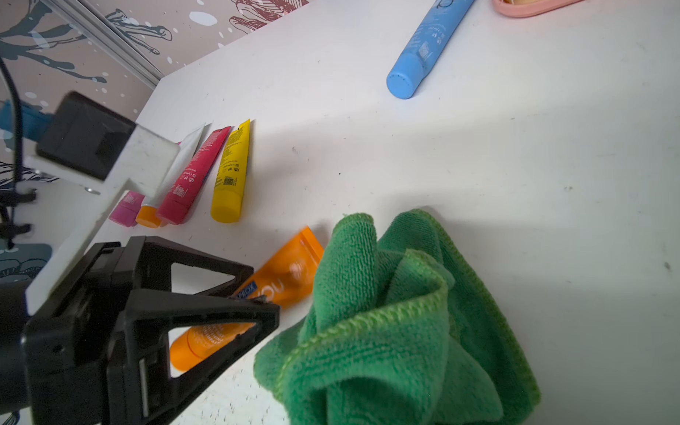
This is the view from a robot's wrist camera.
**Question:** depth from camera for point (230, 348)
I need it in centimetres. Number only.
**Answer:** 13

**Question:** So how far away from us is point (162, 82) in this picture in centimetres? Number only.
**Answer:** 63

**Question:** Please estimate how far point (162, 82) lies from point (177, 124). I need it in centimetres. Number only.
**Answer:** 27

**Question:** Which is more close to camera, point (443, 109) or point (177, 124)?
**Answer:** point (443, 109)

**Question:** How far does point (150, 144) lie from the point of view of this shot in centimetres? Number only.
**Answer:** 12

